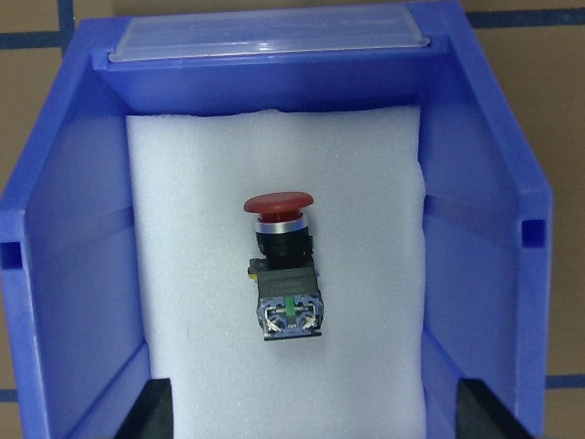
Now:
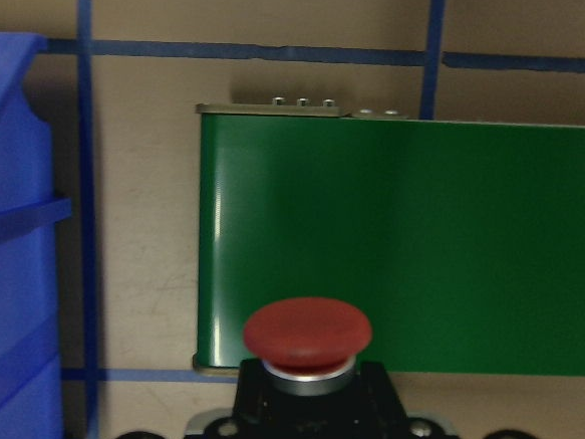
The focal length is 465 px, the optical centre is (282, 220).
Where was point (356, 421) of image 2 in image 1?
on the gripper
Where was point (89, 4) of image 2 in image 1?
out of view
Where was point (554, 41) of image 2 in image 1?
out of view
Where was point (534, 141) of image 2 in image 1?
out of view
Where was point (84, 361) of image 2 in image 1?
hidden
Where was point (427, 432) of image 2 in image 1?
on the gripper
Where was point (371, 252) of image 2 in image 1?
out of view
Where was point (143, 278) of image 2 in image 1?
hidden
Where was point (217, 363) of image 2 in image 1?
out of view
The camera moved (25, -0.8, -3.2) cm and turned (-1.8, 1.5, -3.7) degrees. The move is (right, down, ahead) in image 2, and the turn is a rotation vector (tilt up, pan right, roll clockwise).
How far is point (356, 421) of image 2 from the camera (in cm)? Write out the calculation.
Match in image 1: it moves with the camera, so can't triangulate
Depth ≈ 11.7 cm
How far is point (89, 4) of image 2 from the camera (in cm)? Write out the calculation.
Match in image 1: out of view, so can't triangulate
Depth ≈ 31.6 cm
